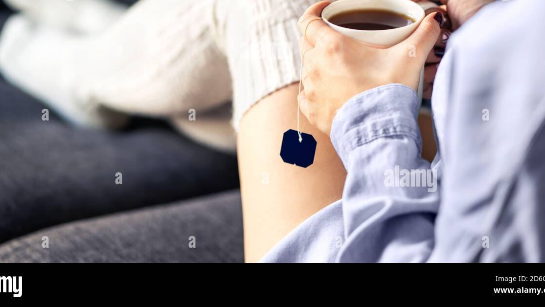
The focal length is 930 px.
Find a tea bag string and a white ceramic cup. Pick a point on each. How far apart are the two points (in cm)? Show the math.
Tea bag string: at (300, 75), depth: about 91.0 cm
White ceramic cup: at (384, 33), depth: about 79.0 cm
Offset across the image: about 7.6 cm
Depth offset = 91.0 - 79.0 = 12.0 cm
Distance = sqrt(offset across the image^2 + depth offset^2) = sqrt(7.6^2 + 12.0^2) = 14.2 cm
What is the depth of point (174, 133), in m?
1.306
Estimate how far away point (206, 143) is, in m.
1.272
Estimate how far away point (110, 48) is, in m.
1.214
